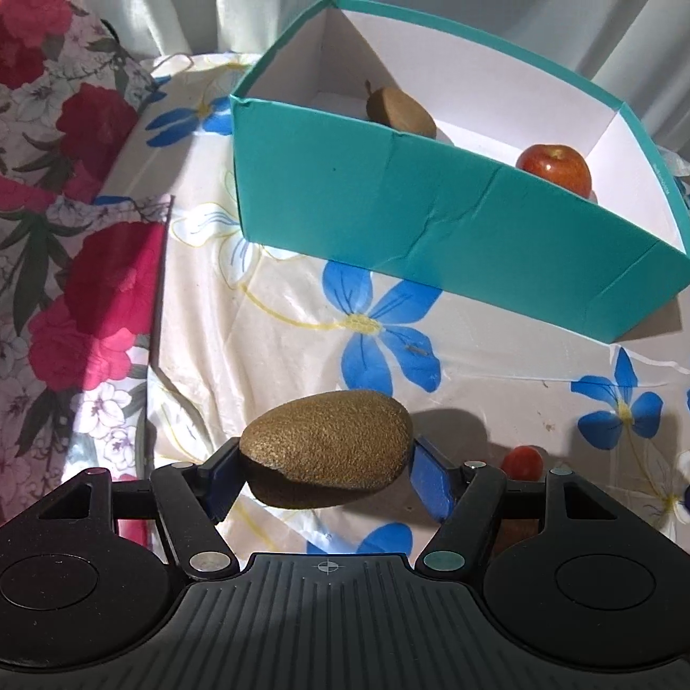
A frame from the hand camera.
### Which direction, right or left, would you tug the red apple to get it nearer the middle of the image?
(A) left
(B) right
A

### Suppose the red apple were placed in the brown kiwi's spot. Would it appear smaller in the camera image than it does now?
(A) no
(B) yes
A

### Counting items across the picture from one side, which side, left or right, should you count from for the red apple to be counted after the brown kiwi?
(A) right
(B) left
B

